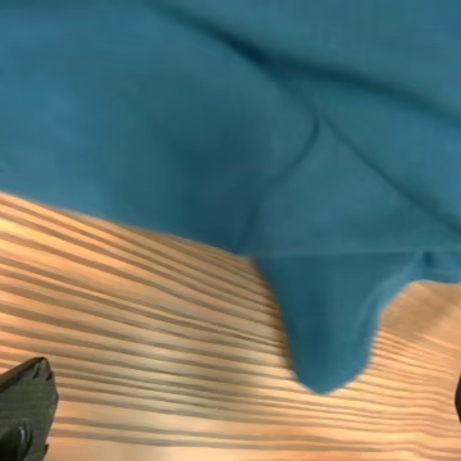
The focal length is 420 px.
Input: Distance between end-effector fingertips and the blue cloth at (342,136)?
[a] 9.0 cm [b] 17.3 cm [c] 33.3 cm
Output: [b]
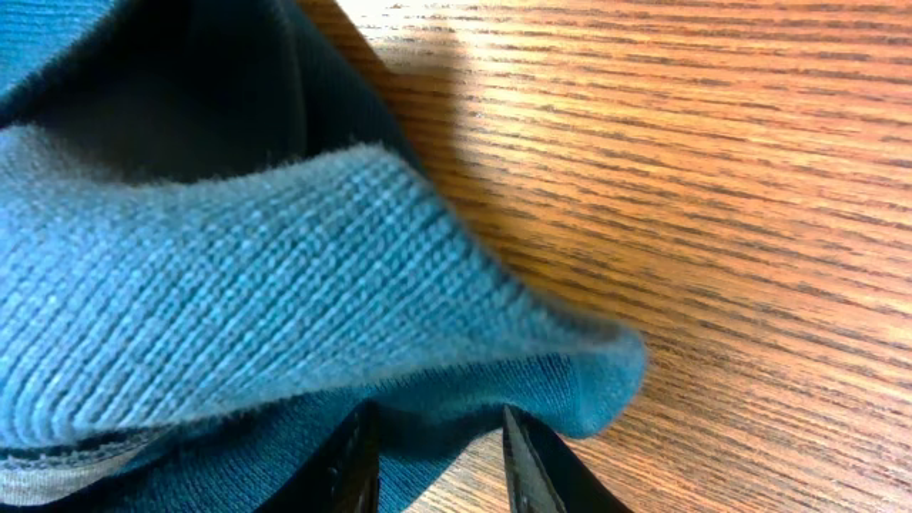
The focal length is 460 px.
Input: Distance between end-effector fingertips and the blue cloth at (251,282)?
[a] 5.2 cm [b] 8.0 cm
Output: [a]
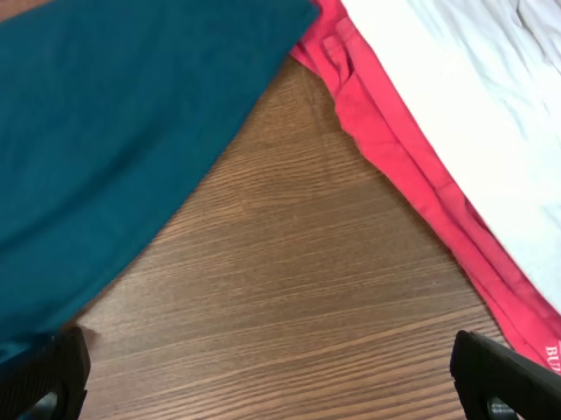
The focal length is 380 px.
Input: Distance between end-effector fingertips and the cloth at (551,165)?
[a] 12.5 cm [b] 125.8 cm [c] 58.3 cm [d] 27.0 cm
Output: [d]
